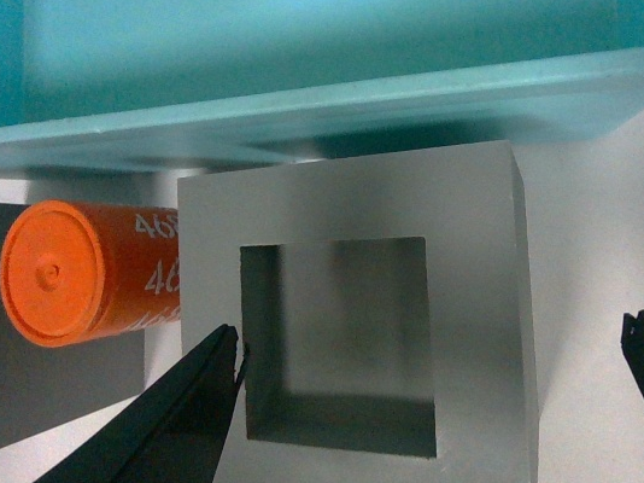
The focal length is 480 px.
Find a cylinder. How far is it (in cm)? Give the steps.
Pixel: (89, 269)
Edges: (89, 204), (89, 339)
Span in pixels = 339 - 204 = 135 px
Physical span ≈ 4.4 cm
Depth = focal length × physical span / span in pixels = 480 × 4.4 / 135 = 15.6 cm
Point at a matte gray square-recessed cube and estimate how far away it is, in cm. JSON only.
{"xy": [368, 275], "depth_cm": 13.3}
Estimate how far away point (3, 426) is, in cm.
17.4
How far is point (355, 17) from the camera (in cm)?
20.7
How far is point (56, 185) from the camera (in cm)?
26.1
